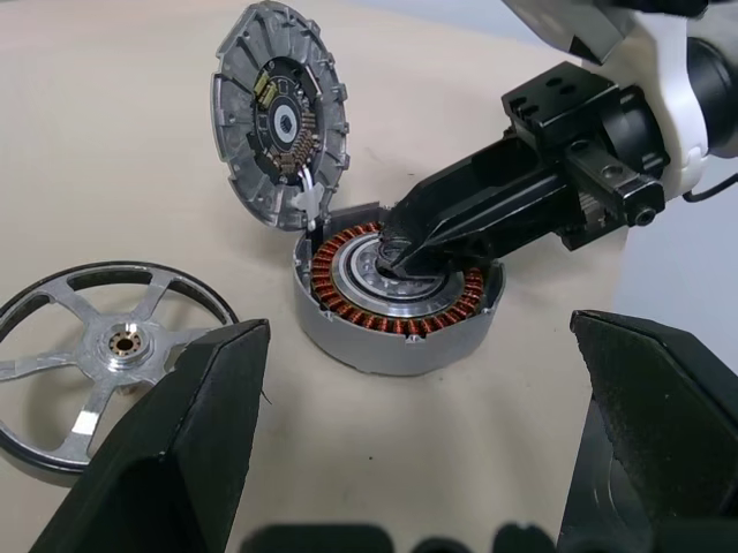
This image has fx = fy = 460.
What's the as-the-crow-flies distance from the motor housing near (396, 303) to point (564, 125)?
0.088 m
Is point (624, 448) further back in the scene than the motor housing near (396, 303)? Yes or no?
no
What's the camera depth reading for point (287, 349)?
0.187 m
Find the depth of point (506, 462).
0.161 m
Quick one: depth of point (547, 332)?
0.208 m
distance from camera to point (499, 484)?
0.155 m
